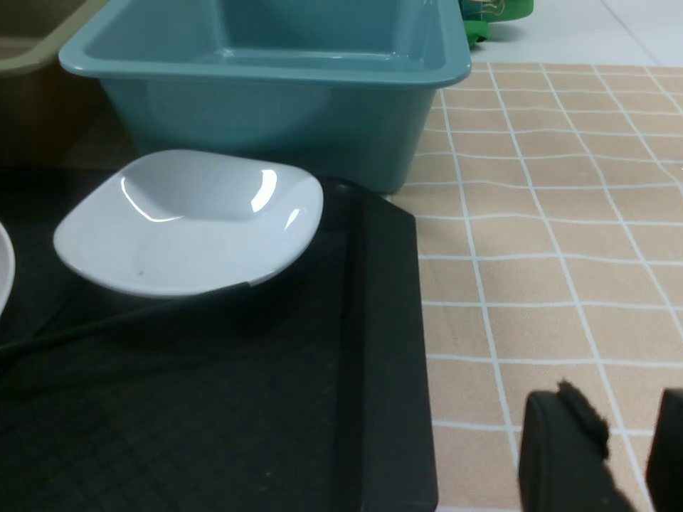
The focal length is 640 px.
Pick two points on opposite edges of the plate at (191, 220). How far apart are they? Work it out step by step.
Physical size ≈ 13.3 cm
Edge pixels: (60, 224), (319, 224)
Size in pixels = 319 − 60 = 259 px
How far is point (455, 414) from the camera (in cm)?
28.9
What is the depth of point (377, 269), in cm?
32.0
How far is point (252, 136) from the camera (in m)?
0.393
